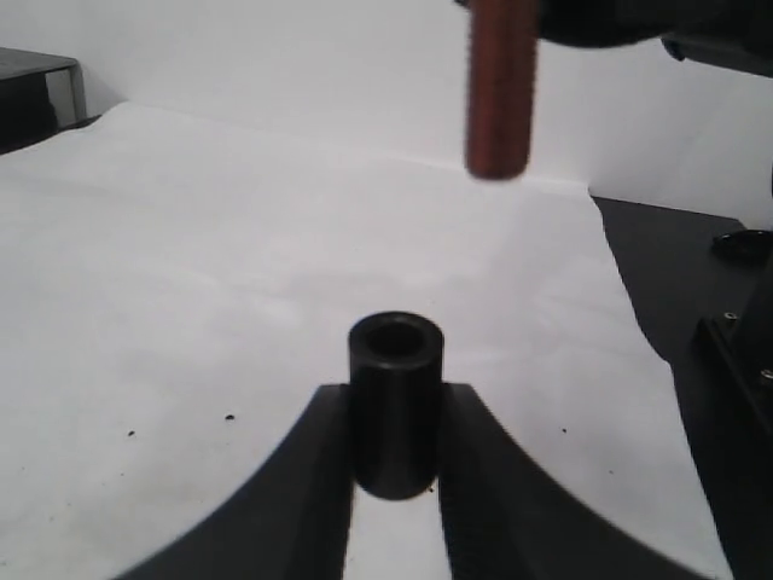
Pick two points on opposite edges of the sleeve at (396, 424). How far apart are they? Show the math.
Actual size ≈ 3.6 cm
Edge pixels: (396, 311), (396, 499)
Size in the image = 499 − 311 = 188 px
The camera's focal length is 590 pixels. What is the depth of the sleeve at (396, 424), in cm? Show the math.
Distance from the camera = focal length × actual size ÷ size in the image = 590 × 3.6 ÷ 188 = 11.3 cm
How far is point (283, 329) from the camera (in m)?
0.366
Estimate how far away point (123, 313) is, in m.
0.363
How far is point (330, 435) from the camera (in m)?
0.093
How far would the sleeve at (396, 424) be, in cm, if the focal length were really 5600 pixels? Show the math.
Distance from the camera = focal length × actual size ÷ size in the image = 5600 × 3.6 ÷ 188 = 107.2 cm
